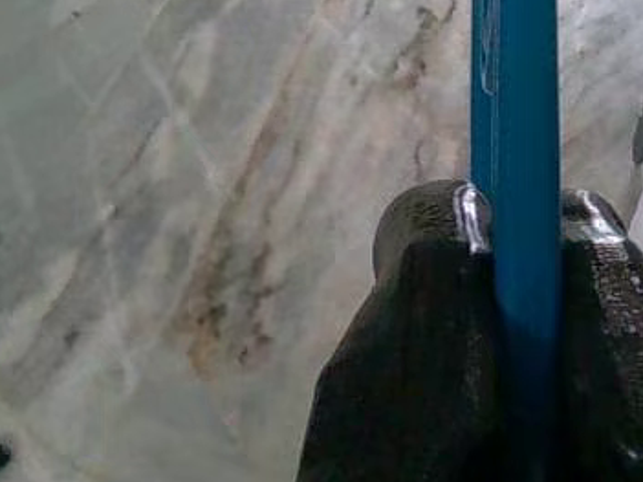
What's the depth to the spot at pixel x=308, y=241 in cm? Digits only.

99.7

Straight-line distance, the spot at pixel x=37, y=200 to the spot at pixel x=308, y=241 in cm? Digits only.

43.8

how far between the spot at pixel x=151, y=222 and the spot at pixel x=389, y=112
Measure in cm. Digits only.

37.0

Ranking the spot at pixel x=37, y=200 and the spot at pixel x=517, y=281 by distance from the camera, which comes out farther?

spot at pixel x=37, y=200

